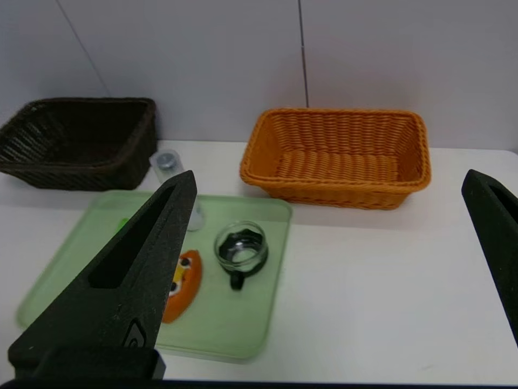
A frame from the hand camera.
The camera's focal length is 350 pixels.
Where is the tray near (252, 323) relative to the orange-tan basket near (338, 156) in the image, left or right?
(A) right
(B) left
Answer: (B) left
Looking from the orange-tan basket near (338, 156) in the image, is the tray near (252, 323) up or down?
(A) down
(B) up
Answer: (A) down
